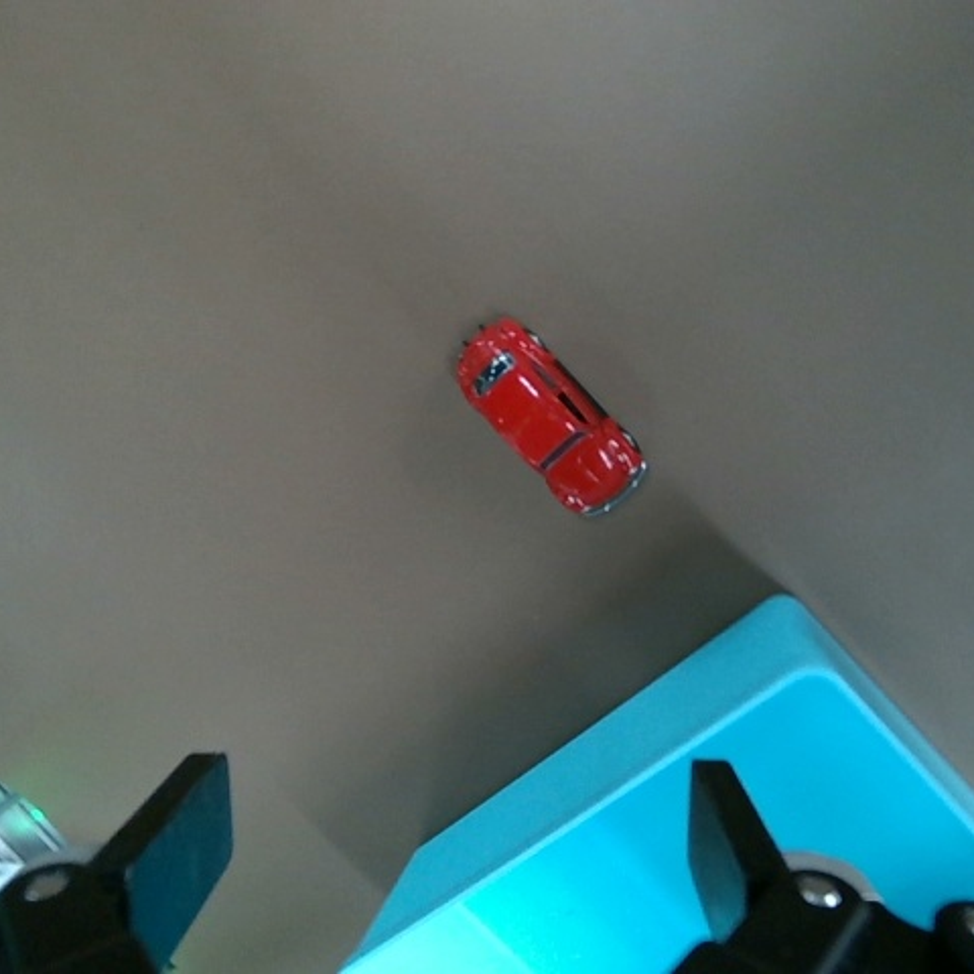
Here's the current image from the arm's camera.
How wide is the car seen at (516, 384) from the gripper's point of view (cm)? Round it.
5 cm
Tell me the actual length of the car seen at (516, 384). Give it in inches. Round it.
4 in
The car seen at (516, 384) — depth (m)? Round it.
0.38 m
